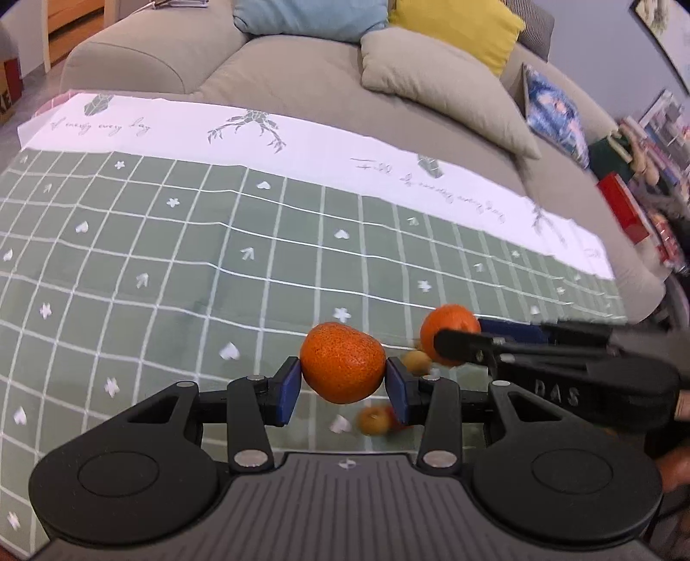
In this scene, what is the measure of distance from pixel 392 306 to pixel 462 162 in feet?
1.223

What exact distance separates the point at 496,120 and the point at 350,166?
0.409 meters

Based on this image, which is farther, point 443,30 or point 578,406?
point 443,30

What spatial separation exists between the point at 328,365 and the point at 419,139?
0.500m

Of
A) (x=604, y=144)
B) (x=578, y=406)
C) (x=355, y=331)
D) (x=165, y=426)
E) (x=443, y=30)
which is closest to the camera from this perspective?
(x=165, y=426)

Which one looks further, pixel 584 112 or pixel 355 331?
pixel 584 112

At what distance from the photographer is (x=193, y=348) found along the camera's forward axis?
0.230m

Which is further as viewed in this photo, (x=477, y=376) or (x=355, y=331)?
(x=477, y=376)

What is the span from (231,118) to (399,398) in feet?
1.440

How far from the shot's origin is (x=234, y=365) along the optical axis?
23.7cm

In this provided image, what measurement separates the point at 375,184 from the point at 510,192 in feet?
1.035

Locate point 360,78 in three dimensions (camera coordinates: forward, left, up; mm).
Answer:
(567, -27, 435)

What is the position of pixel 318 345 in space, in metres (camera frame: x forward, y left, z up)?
(0.148, 0.013, -0.026)

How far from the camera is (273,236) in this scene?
311 millimetres

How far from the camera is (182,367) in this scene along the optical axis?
219 mm

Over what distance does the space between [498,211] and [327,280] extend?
1.160 feet

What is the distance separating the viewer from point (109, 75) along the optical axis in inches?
14.04

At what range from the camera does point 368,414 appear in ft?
0.773

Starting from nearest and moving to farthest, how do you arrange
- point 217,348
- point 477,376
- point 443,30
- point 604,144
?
point 217,348
point 477,376
point 443,30
point 604,144

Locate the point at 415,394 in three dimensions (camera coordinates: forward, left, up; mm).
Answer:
(108, -24, -37)

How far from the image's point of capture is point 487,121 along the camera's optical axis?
572 millimetres

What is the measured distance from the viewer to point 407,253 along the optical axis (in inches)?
14.17

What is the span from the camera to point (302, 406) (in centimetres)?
23.9
